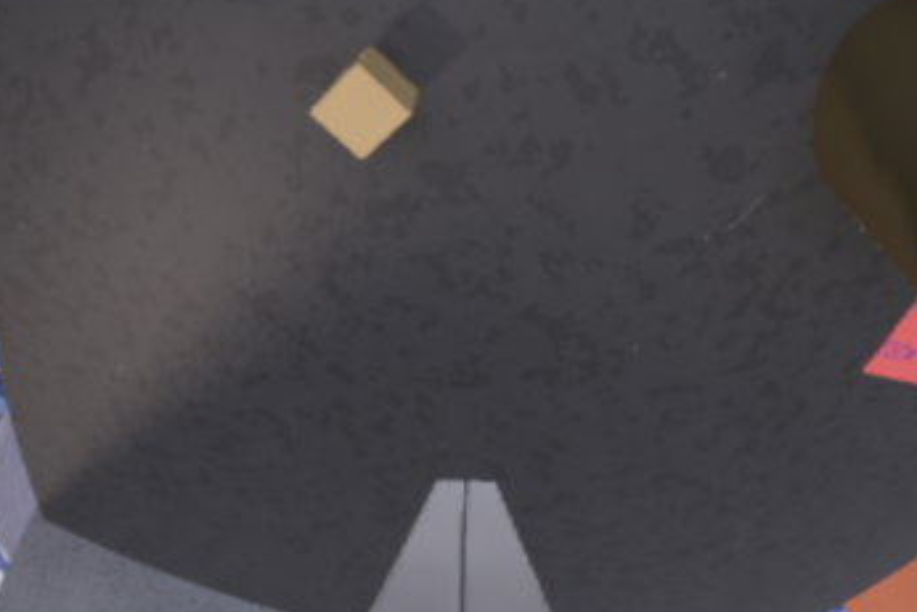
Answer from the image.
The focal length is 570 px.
Q: For the cube @ x=367, y=102, what's the left/right correction for the gripper, in centimeters? Roughly is fine. Answer in JSON. Use signs: + is left.
A: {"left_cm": 3}
Q: Give me the range from the camera to the cube @ x=367, y=102. In centimeters, please. Roughly is fine. Answer in JSON.
A: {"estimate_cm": 15}
Q: what sideways move puts the gripper in line with the point at x=234, y=149, in centimeters? Roughly is fine. Answer in JSON. Count left as positive.
A: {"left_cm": 8}
Q: if the hand moves 5.5 cm straight ahead, does it still fall short of the point at x=282, y=573
Answer in JSON.
A: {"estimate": true}
Q: Where's the point at x=282, y=573 relative to the claw, left or right? Answer in JSON.
A: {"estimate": "left"}
Q: Estimate how much forward motion is left before the fingertips come level with the point at x=234, y=149. In centimeters, please. Roughly is fine. Answer in JSON.
A: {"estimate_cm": 10}
